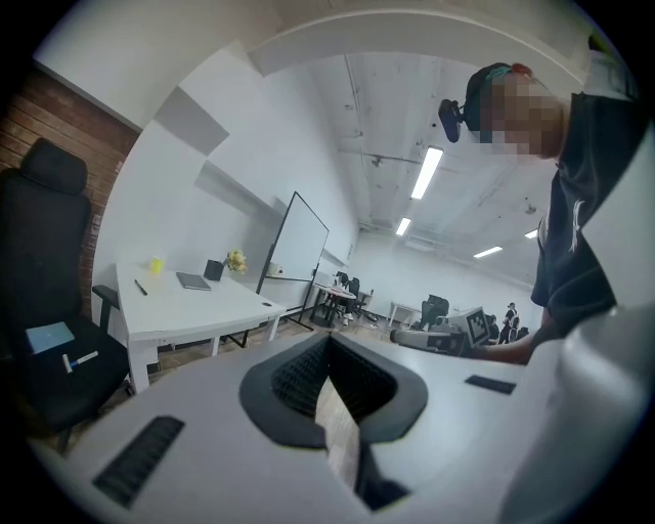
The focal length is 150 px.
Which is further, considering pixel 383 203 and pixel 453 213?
pixel 383 203

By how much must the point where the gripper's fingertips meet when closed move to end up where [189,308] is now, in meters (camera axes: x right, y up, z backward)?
(-0.534, -0.144, -0.356)

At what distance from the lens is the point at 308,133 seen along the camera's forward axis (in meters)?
1.53

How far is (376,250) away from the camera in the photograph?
17.796 ft

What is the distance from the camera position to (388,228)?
495.2cm

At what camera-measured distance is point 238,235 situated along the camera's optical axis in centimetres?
132.7

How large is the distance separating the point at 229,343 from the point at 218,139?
5.893 feet

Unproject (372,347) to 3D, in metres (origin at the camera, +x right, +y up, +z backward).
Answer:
(0.029, -0.056, -0.086)

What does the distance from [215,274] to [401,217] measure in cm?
460.6

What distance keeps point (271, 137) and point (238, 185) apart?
0.53 metres

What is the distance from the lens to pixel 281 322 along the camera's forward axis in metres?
2.42

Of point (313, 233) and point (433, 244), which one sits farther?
point (433, 244)

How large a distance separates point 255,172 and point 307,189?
2.897 ft

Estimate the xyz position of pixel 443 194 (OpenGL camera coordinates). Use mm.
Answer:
(2454, 1310, -2634)

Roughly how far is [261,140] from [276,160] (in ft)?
0.82

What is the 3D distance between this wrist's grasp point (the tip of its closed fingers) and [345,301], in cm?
343.1

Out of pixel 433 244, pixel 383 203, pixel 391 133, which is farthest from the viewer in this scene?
pixel 433 244

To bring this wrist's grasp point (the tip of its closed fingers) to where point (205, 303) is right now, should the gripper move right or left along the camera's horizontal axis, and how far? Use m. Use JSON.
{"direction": "left", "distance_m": 0.542}

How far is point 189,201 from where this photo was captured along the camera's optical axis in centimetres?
82.9

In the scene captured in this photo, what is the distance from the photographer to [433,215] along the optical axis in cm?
345.5

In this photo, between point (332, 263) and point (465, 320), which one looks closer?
point (465, 320)

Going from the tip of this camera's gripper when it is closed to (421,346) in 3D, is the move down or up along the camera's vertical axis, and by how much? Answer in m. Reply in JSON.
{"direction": "down", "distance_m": 0.093}

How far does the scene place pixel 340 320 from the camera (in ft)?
11.47

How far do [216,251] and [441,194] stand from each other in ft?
12.72

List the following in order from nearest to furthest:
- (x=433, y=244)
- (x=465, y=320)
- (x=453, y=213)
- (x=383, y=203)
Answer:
(x=465, y=320), (x=453, y=213), (x=383, y=203), (x=433, y=244)

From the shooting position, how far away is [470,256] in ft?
13.95

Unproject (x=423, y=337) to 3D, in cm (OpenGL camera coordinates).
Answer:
(16.1, -13.2, -21.5)
